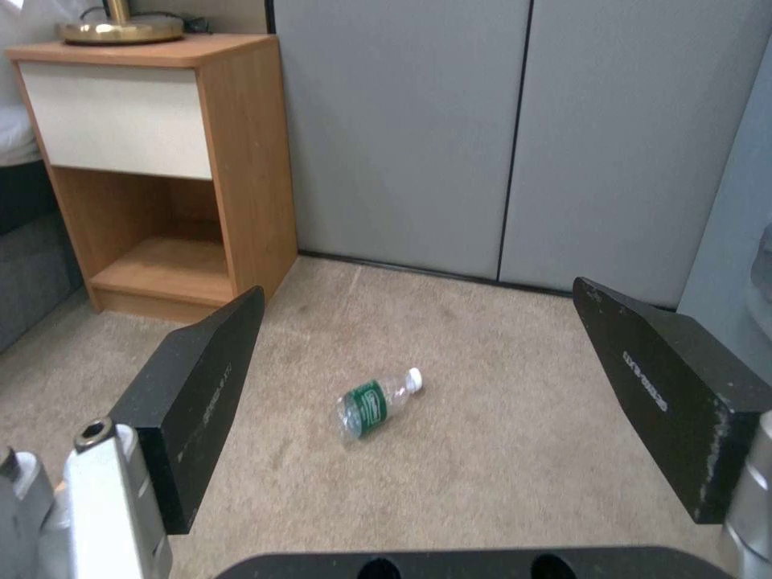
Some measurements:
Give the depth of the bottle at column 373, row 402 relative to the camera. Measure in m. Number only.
0.663
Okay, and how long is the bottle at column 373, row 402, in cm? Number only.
17.4
